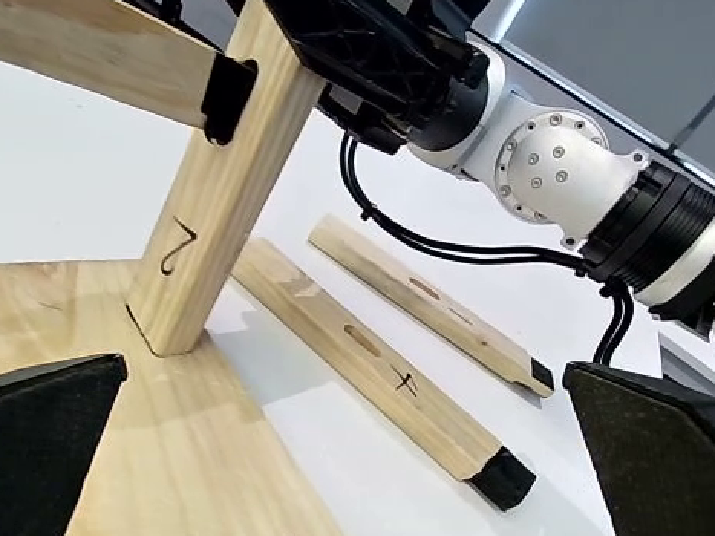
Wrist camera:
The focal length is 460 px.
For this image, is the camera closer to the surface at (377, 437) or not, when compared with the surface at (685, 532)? No
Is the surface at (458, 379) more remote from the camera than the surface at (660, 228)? Yes
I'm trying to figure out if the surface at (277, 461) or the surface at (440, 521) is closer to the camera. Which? The surface at (277, 461)
